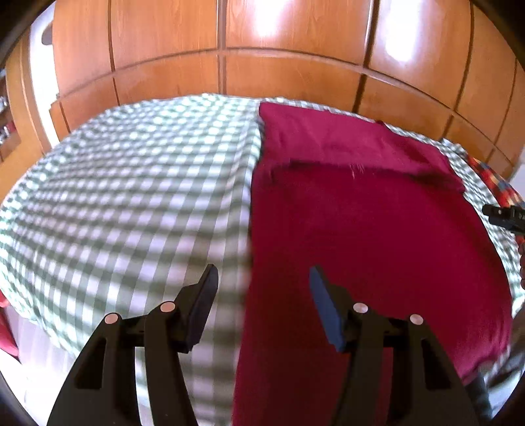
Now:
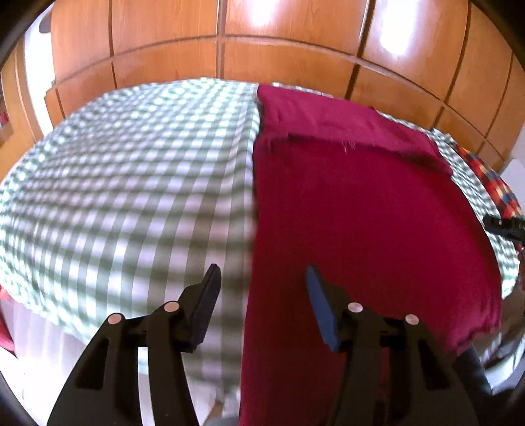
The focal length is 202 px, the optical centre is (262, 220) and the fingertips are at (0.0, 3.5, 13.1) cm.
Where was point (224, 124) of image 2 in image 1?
[223, 147]
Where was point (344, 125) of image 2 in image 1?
[351, 147]
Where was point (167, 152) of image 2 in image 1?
[163, 181]
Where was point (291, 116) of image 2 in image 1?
[294, 138]
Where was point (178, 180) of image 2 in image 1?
[171, 215]
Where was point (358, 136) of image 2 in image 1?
[367, 158]
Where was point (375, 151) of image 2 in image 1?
[385, 173]
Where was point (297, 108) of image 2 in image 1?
[301, 129]
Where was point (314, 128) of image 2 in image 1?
[319, 152]
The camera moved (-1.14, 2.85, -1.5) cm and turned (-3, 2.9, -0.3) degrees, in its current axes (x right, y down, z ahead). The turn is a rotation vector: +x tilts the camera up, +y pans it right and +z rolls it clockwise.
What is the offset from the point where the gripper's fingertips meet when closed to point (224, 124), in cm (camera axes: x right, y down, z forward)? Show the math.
Same point in image 1: (223, 147)
Lens distortion: too large to triangulate
Estimated depth ~ 29.2 cm
Right of the camera ~ -6.0 cm
Down from the camera ~ -15.4 cm
From the fingertips = (right, down, depth) - fingertips = (-6.0, -15.4, 29.2) - (0.0, 3.5, 13.1) = (-6.0, -18.9, 16.1) cm
Between the fingers? no
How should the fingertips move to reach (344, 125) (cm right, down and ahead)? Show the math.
Same point in image 1: (351, 147)
Lens distortion: too large to triangulate
Estimated depth ~ 26.9 cm
Right of the camera ~ 12.7 cm
Down from the camera ~ -14.6 cm
From the fingertips = (right, down, depth) - fingertips = (12.7, -14.6, 26.9) - (0.0, 3.5, 13.1) = (12.7, -18.1, 13.8) cm
Between the fingers? no
